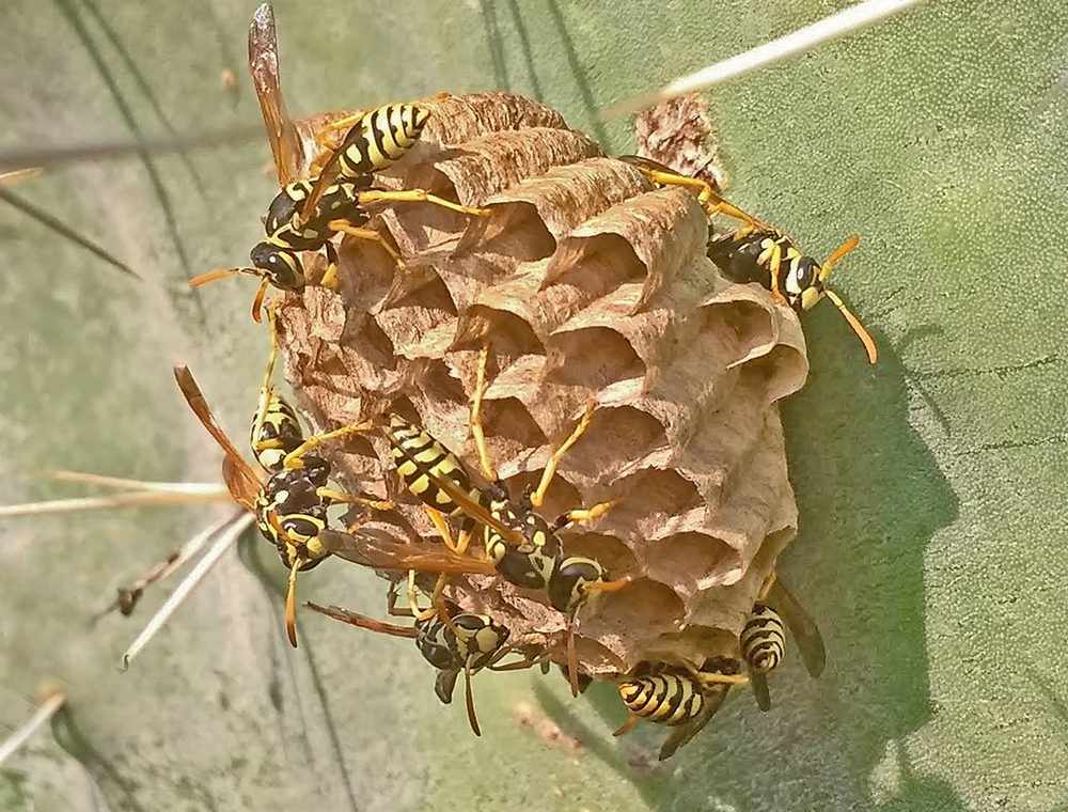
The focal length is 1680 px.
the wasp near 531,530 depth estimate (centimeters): 11
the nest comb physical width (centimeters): 4
